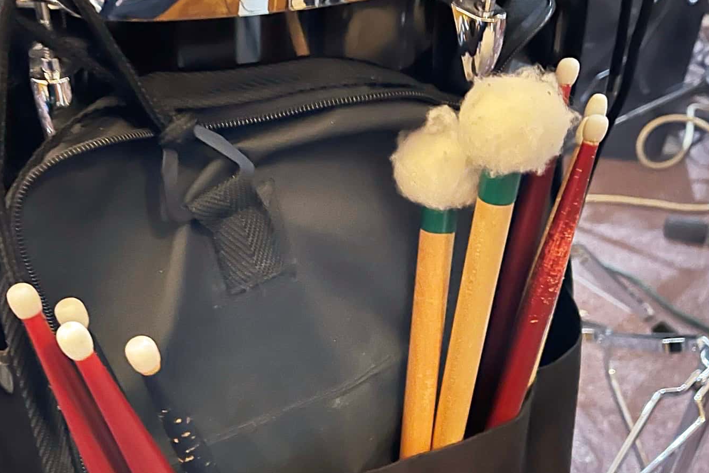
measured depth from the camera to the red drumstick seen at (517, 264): 22.2 inches
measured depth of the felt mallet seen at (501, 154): 18.4 inches
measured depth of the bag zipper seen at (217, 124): 18.9 inches
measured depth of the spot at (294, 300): 20.0 inches
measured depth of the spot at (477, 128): 18.3 inches
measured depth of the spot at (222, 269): 19.3 inches
